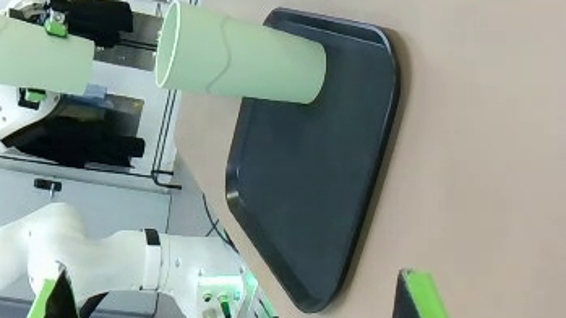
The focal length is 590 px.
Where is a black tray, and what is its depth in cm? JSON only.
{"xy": [305, 164], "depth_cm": 59.0}
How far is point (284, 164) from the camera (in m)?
0.641
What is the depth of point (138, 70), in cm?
435.7
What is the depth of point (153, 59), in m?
4.358
